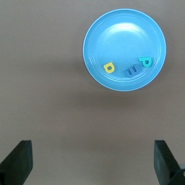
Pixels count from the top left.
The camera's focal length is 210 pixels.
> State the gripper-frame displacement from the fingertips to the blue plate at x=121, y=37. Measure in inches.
right: 2 in / up: 4 in / forward: 14 in
